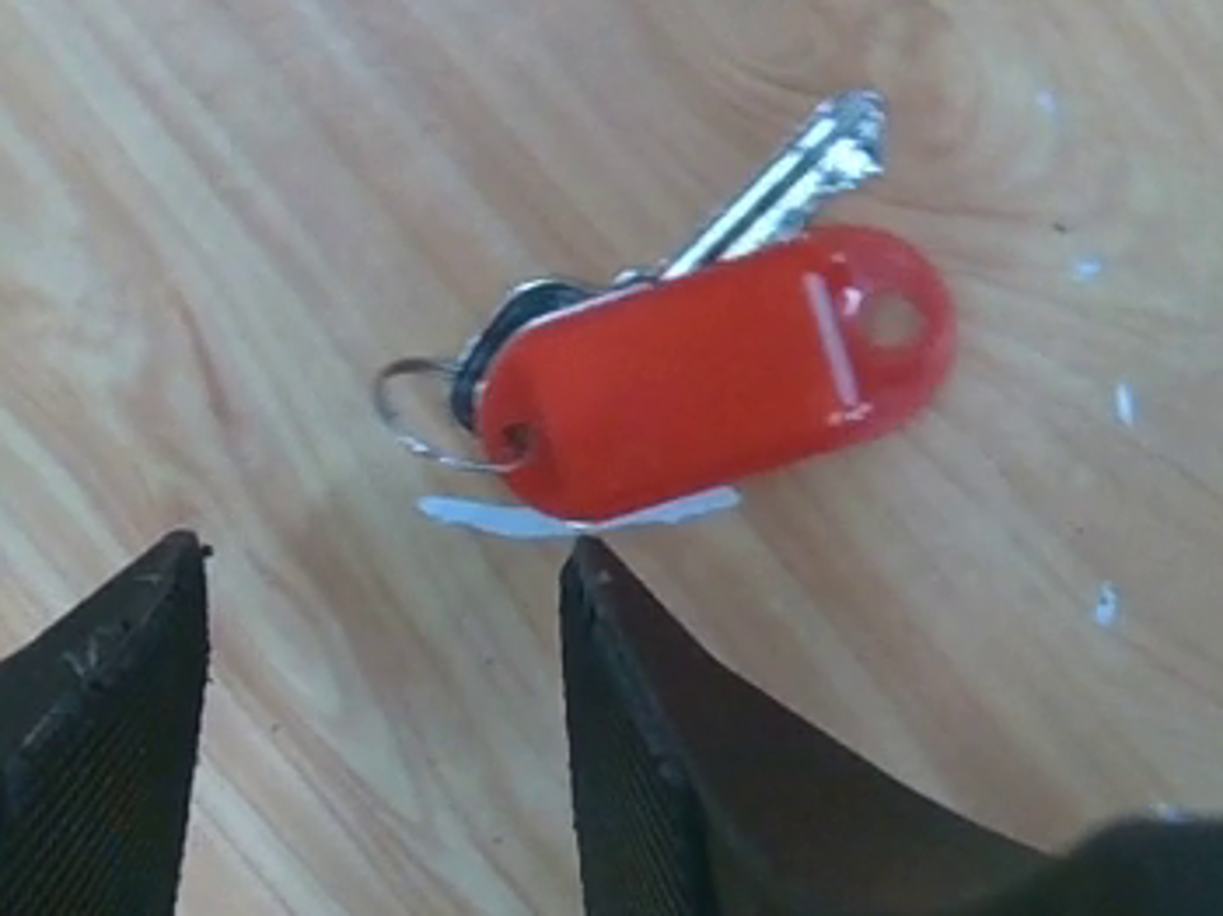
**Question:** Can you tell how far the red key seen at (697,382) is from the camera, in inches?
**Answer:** 6.0 in.

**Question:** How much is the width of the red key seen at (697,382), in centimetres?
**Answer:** 2.1 cm.

